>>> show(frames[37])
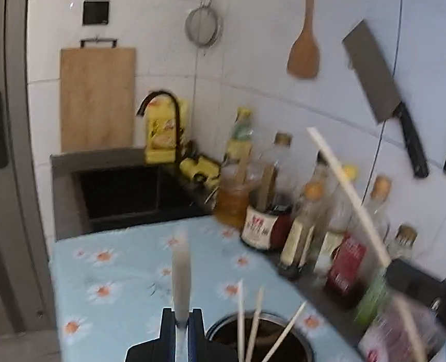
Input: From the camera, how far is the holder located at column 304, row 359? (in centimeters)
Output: 25.6 centimeters.
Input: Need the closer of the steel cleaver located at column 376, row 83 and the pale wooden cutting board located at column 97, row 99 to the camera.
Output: The steel cleaver.
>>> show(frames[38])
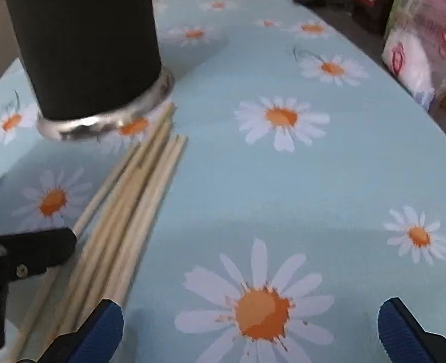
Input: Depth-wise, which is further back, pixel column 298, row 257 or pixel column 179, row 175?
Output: Pixel column 179, row 175.
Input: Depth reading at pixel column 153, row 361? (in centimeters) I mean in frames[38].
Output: 10.9 centimeters.
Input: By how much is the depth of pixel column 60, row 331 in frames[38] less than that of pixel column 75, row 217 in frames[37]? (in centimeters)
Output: 61.1 centimeters.
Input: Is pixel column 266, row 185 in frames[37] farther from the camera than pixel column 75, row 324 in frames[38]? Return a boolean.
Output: True
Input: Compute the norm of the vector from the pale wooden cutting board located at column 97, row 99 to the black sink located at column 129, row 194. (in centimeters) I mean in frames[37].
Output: 35.9 centimeters.
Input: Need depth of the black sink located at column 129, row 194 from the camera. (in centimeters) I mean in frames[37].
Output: 110.4 centimeters.
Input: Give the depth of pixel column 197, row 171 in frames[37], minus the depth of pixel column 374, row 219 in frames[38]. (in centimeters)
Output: 85.9 centimeters.
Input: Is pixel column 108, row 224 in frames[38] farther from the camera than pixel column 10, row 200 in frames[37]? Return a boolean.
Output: False
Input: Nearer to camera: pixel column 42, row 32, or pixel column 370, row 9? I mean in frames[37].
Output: Pixel column 370, row 9.
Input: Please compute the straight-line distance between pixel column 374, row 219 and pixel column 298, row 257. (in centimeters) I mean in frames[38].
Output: 4.8 centimeters.
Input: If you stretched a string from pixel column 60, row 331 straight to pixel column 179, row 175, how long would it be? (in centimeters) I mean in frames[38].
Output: 10.4 centimeters.
